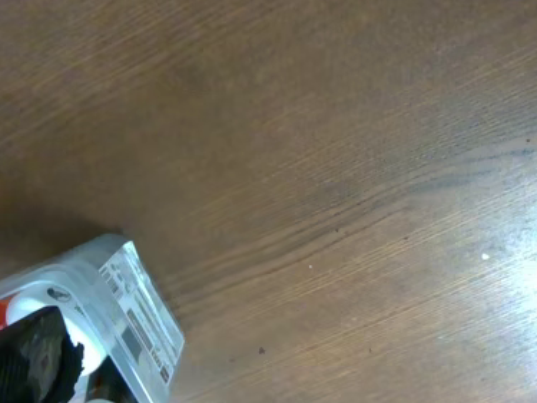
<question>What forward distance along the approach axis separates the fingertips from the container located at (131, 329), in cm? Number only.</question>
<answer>15.0</answer>
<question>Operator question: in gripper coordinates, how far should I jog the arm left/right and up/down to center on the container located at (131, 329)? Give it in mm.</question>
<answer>left 102, down 145</answer>
